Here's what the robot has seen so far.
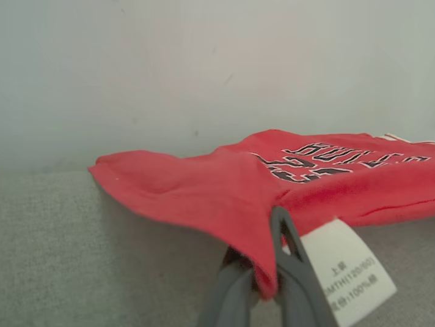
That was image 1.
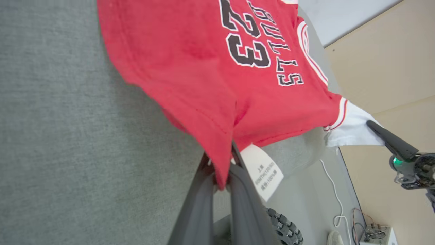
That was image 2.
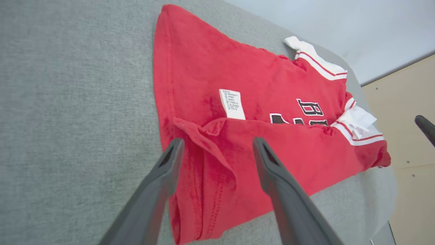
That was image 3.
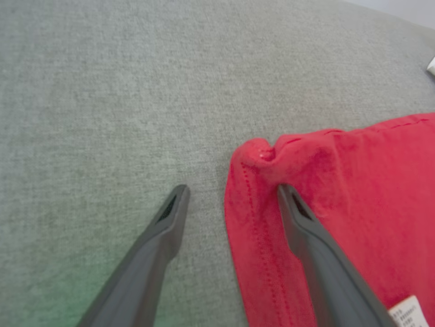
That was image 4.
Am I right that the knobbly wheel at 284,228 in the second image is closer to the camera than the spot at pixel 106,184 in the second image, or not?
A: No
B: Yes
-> A
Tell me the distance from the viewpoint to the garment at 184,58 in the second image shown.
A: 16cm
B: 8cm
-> A
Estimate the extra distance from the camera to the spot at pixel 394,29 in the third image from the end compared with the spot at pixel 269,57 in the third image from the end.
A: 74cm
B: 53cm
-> A
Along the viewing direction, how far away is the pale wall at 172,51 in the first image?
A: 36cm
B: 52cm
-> A
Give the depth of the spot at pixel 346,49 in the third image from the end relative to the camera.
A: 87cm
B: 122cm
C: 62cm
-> B
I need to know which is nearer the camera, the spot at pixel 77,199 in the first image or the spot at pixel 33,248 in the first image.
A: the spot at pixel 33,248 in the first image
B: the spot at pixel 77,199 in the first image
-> A
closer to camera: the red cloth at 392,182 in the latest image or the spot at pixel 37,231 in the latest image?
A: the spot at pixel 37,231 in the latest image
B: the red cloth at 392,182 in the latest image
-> A
